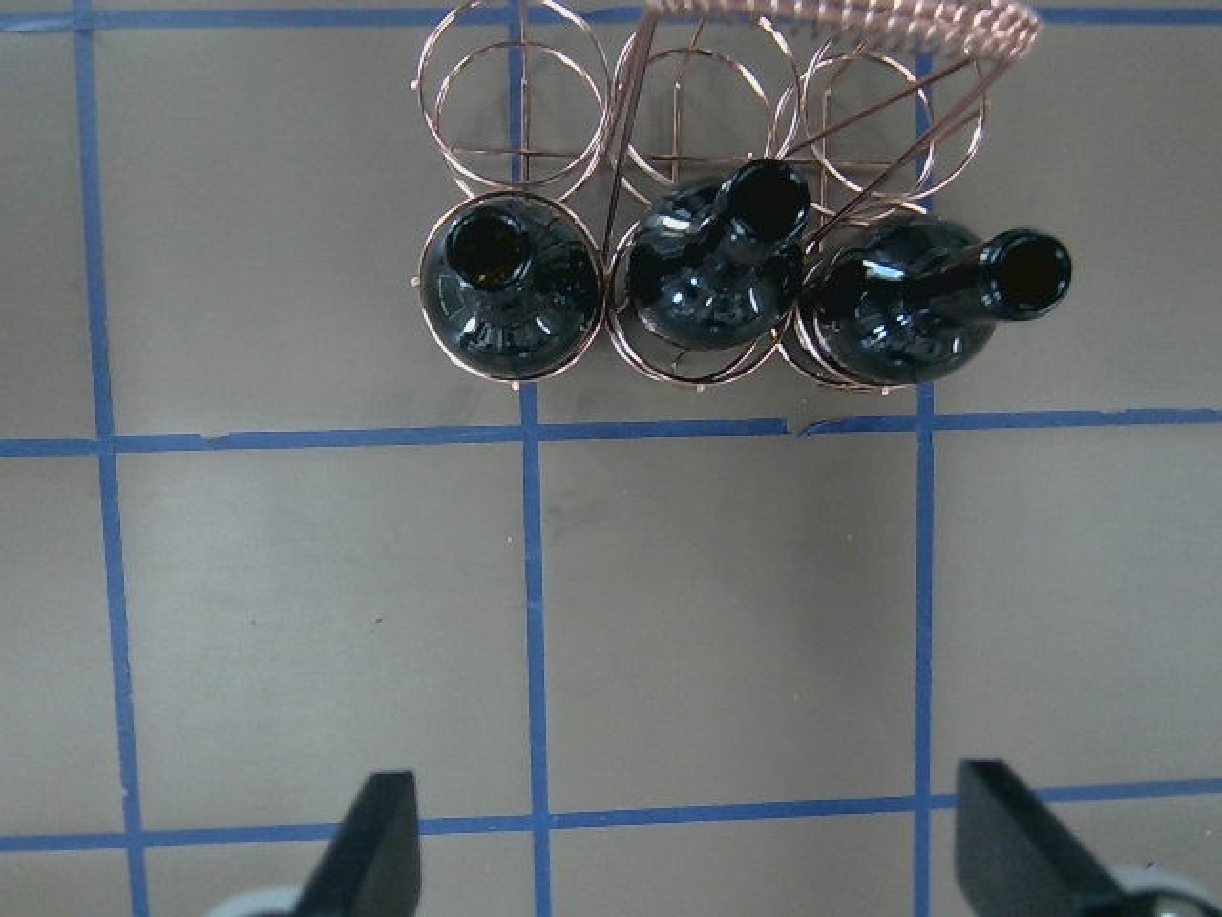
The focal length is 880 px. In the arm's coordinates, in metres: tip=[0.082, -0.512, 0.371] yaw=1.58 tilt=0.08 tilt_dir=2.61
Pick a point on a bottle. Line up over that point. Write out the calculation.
Bottle: pixel (905, 304)
Where the gripper would land: (612, 542)
Offset right in the picture ≈ 0.111 m
Offset up in the picture ≈ 0.113 m
Picture right, in the arm's axes = (cos(yaw), sin(yaw)) = (cos(1.58), sin(1.58)) = (-0.009, 1.000)
Picture up, in the arm's axes = (-sin(yaw), cos(yaw)) = (-1.000, -0.009)
Move = offset right × picture right + offset up × picture up = 0.111 × (-0.009, 1.000) + 0.113 × (-1.000, -0.009) = (-0.114, 0.110) m
Target = tip + move = (0.082, -0.512) + (-0.114, 0.110) = (-0.032, -0.402) m
Length of the move = √((-0.114)² + 0.110²) = 0.158 m
Lined up before moving (within 0.02 m)? 0.158 ≥ 0.02, so no
